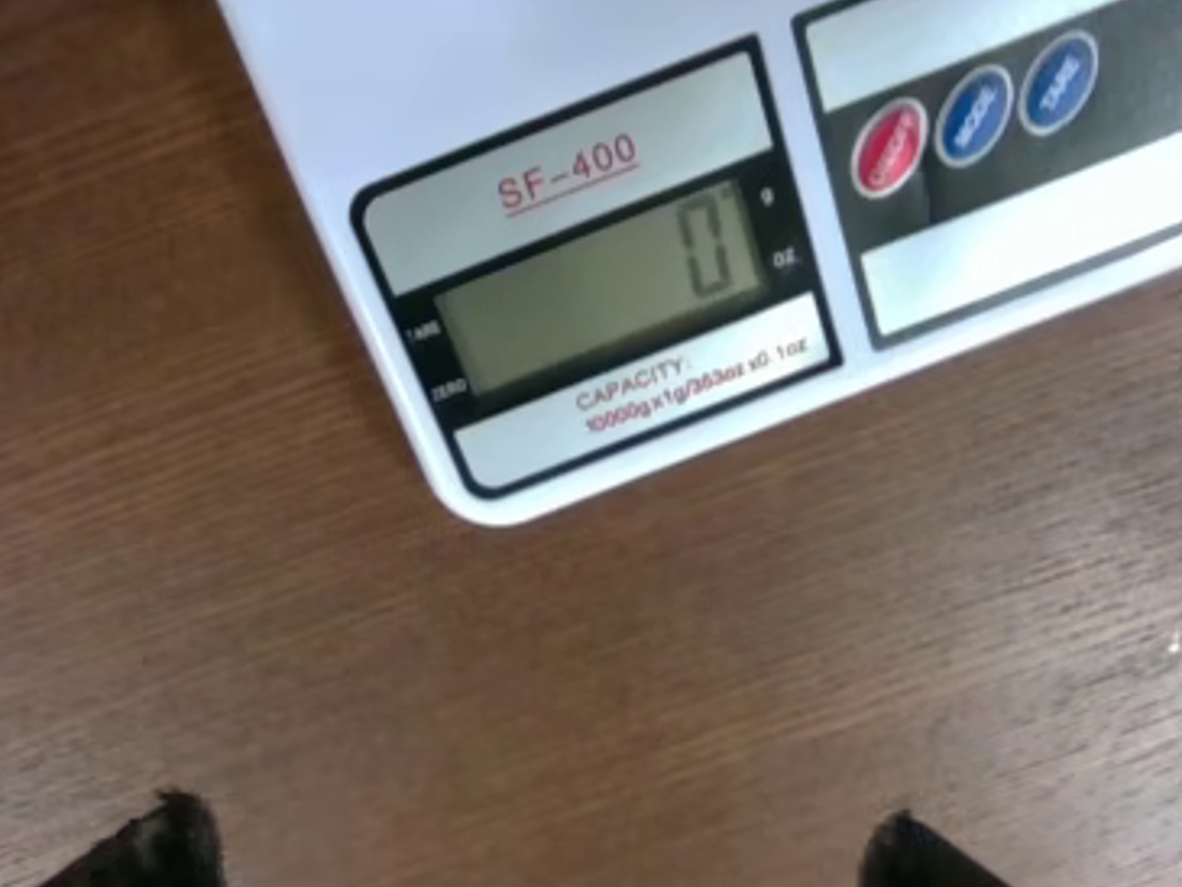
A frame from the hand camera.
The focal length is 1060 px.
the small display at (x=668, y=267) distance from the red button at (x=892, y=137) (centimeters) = 4.1
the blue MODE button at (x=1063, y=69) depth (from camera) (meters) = 0.165
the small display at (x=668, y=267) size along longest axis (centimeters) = 5.1
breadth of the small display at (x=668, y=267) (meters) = 0.018
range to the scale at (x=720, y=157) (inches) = 6.5
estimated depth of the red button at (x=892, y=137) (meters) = 0.167
